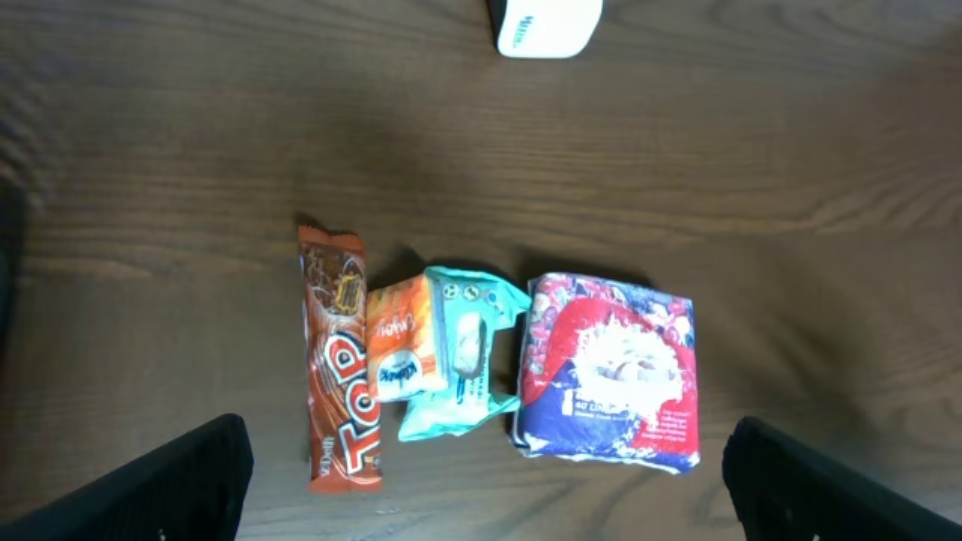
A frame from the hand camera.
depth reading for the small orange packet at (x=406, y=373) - 30.4 cm
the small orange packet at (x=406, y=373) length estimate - 7.4 cm
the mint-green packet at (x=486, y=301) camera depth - 34.6 cm
